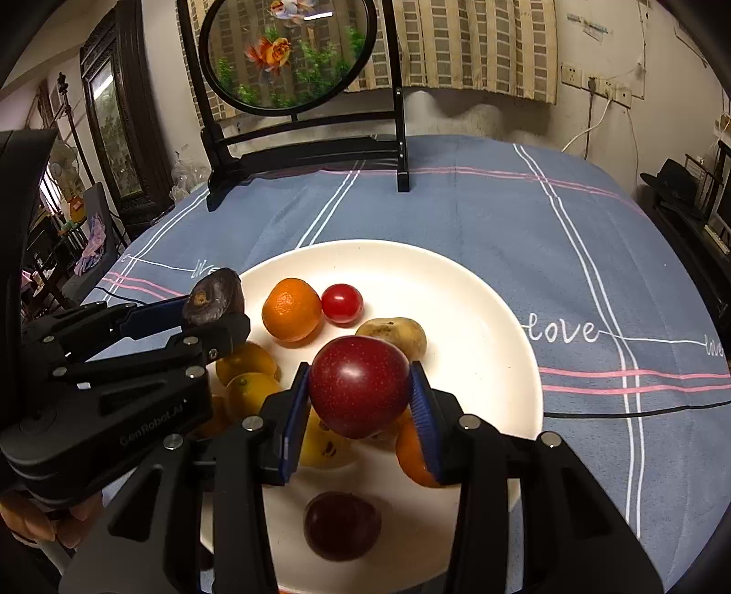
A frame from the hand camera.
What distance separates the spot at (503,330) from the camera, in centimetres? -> about 16.7cm
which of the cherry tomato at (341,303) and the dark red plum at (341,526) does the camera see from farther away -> the cherry tomato
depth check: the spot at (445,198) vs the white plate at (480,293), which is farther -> the spot at (445,198)
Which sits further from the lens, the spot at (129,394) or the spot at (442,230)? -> the spot at (442,230)
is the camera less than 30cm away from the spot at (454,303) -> yep
